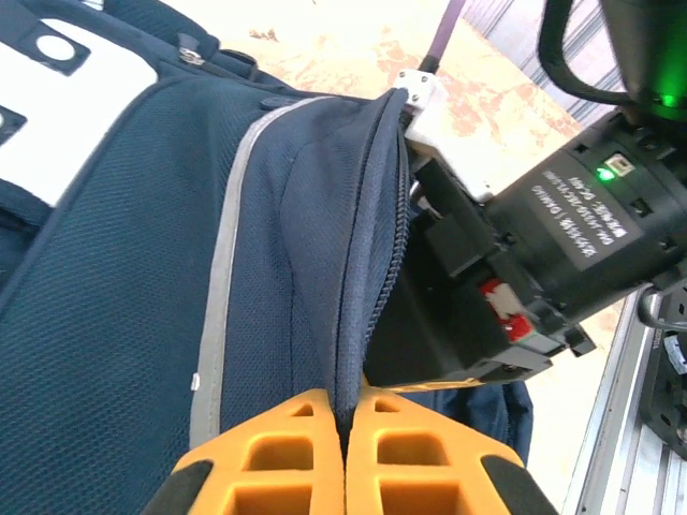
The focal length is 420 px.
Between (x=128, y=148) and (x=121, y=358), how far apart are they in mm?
106

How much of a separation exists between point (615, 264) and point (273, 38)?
0.384m

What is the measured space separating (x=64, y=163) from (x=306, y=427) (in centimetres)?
18.6

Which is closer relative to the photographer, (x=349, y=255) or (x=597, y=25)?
(x=349, y=255)

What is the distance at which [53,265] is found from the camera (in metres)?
0.163

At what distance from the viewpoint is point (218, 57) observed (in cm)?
28.3

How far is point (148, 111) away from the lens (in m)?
0.224

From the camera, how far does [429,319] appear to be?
129 mm

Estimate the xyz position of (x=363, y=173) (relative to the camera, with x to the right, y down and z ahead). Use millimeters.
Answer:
(6, -21, 103)

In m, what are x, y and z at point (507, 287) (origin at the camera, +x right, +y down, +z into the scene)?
(0.048, 0.008, 0.119)

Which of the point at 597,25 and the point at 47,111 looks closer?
the point at 47,111

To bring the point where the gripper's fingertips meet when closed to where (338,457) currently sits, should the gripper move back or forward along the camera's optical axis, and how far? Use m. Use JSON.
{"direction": "back", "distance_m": 0.029}

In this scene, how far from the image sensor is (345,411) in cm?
7.8

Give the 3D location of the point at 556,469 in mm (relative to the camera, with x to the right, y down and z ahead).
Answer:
(154, 150, 296)

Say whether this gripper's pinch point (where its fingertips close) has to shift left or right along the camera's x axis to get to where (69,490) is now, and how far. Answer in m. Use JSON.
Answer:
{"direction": "left", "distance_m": 0.091}

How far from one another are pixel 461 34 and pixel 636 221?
21.11 inches

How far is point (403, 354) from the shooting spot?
13.0 centimetres

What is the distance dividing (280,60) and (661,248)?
361 millimetres

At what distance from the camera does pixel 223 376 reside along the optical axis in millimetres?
141

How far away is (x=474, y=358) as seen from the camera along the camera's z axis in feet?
0.408

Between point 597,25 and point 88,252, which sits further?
point 597,25

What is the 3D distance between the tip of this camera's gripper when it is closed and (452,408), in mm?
174

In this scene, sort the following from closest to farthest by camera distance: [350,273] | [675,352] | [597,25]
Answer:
[350,273], [675,352], [597,25]

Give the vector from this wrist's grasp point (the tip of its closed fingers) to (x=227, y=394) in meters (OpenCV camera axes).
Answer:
(-0.039, 0.010, 0.045)

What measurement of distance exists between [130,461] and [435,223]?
0.448 ft

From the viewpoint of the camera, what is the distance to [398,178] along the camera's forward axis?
4.17 inches

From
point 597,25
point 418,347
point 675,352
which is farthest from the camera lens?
point 597,25
